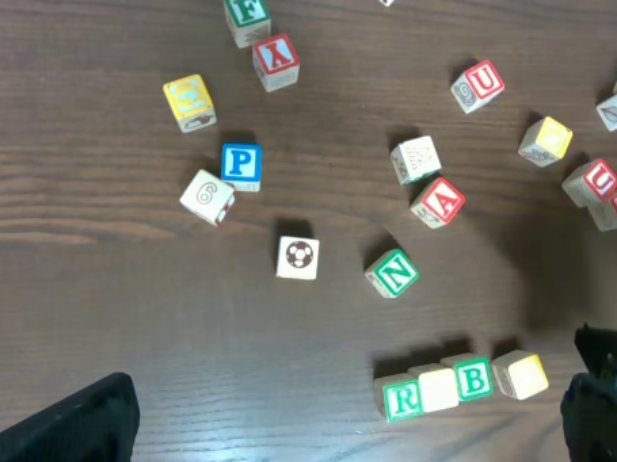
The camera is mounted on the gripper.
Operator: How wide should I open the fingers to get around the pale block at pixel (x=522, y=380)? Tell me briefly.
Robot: Probably around 3.7 cm.
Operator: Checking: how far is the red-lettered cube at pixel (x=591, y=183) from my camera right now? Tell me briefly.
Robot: The red-lettered cube at pixel (x=591, y=183) sits about 39.8 cm away.
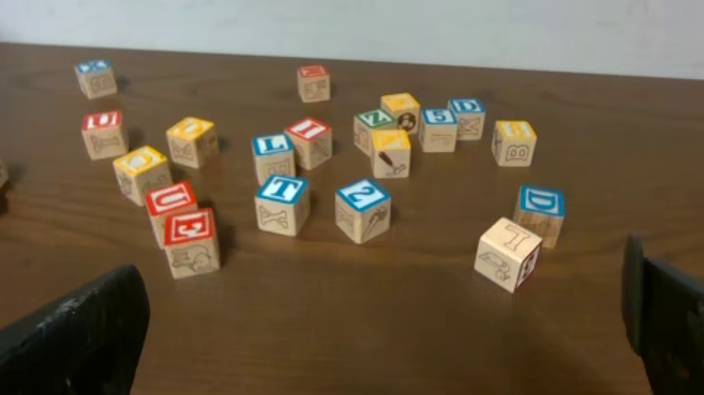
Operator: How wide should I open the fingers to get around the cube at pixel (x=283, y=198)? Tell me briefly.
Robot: Probably around 4.0 cm.
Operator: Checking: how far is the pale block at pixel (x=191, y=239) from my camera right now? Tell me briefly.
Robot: The pale block at pixel (x=191, y=239) sits about 29.6 cm away.
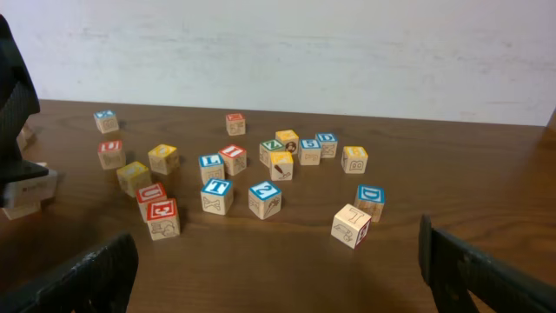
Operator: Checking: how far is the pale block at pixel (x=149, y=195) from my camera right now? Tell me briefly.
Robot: The pale block at pixel (x=149, y=195) sits about 32.4 cm away.
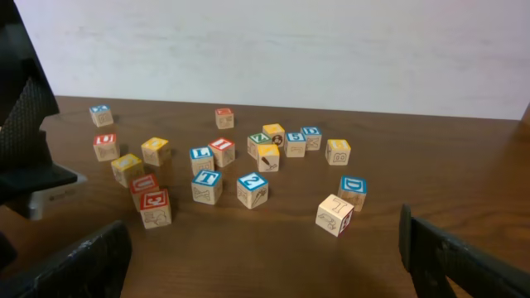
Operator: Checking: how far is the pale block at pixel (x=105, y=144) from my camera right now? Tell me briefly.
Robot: The pale block at pixel (x=105, y=144) sits about 40.3 cm away.
